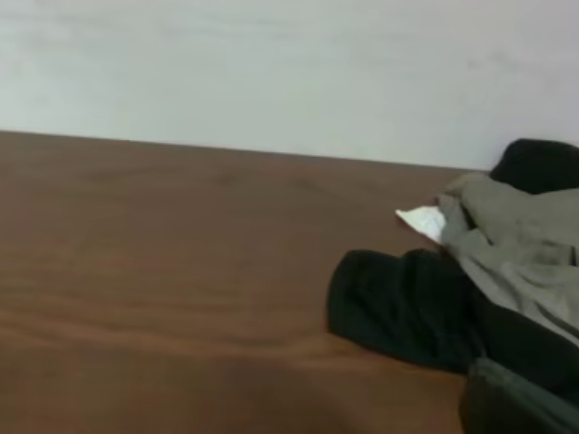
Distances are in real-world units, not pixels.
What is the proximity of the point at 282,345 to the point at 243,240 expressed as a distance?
0.13 meters

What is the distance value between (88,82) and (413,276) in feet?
1.36

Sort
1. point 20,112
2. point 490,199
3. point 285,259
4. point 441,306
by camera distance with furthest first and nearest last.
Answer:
point 20,112 → point 490,199 → point 285,259 → point 441,306

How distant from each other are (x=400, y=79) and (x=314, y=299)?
317mm

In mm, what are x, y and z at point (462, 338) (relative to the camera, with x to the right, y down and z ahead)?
(113, 81, 343)

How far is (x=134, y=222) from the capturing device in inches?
17.07

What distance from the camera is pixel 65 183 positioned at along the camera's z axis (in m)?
0.47

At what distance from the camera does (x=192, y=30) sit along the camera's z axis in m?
0.53

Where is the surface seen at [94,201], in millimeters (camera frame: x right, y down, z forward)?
(-189, -15, 453)

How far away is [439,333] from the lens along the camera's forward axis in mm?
347

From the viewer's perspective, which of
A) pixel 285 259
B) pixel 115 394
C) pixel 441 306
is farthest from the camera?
pixel 285 259

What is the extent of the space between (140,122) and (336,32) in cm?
24.8

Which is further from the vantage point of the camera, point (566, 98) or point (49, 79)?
point (566, 98)

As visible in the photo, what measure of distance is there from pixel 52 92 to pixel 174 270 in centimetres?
31.0

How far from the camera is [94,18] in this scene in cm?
50.7

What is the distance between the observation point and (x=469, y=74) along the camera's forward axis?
592mm

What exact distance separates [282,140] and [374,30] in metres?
0.16

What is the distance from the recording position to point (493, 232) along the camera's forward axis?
428mm

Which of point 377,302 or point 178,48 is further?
point 178,48

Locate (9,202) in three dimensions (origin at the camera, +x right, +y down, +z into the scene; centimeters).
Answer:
(-26.2, -1.3, 42.7)

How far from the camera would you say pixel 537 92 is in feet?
2.01

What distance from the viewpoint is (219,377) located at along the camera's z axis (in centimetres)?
30.2
